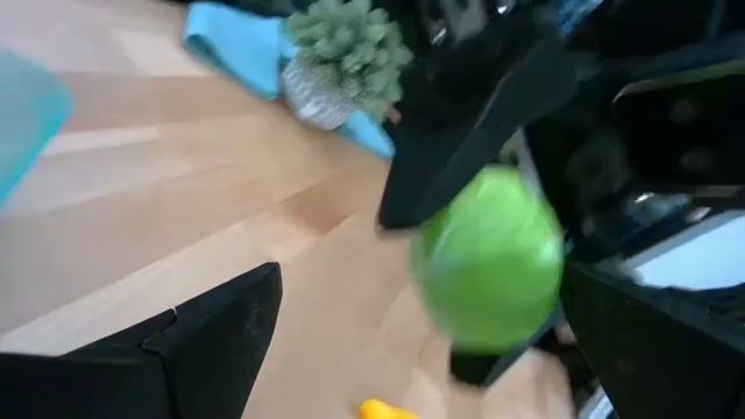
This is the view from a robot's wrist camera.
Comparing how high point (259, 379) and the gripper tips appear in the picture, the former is lower.
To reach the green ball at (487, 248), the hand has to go right.
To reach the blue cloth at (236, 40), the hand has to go left.
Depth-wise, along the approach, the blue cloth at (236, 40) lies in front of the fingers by 35.7 cm.
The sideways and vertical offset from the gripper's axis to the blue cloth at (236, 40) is 16.6 cm to the left and 9.4 cm up.
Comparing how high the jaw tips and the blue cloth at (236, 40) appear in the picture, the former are lower.
